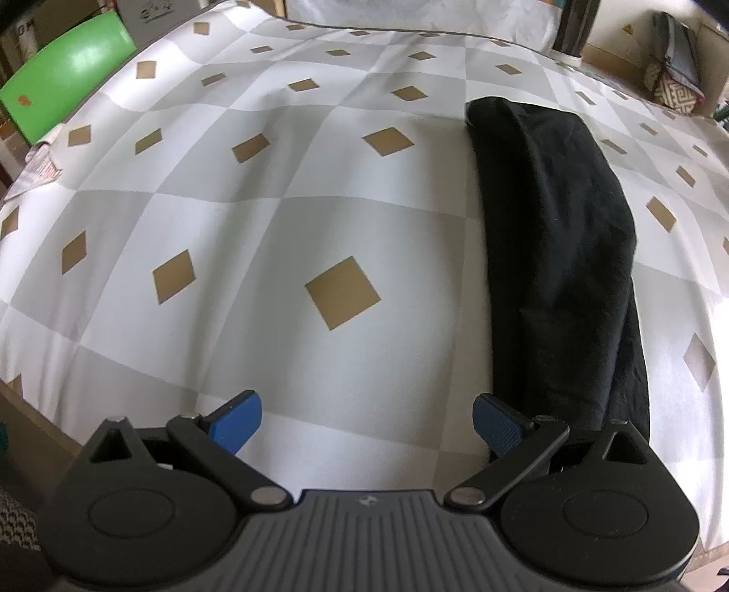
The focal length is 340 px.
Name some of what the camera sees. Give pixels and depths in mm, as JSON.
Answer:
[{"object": "black garment", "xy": [561, 255], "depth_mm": 215}]

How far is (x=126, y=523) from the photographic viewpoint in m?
0.04

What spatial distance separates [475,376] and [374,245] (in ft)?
0.41

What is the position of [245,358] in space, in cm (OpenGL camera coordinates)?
(-8.5, -3.0, -22.7)

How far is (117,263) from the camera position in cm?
28.4

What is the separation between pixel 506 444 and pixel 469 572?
70 mm

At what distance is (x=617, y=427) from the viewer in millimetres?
75

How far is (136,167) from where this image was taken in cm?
33.8

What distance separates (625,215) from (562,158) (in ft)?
0.27

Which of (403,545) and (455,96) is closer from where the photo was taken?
(403,545)

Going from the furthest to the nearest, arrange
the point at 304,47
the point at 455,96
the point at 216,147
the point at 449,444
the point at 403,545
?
the point at 304,47 → the point at 455,96 → the point at 216,147 → the point at 449,444 → the point at 403,545

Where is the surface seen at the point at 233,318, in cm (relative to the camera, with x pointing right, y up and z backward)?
(-10.2, -0.2, -24.5)

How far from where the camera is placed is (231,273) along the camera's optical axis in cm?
26.7

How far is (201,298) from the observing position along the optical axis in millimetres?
263

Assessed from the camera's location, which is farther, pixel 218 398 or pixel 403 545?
pixel 218 398

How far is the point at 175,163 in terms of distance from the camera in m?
0.34

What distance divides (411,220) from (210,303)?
7.07 inches

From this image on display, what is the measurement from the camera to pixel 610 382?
0.584 ft
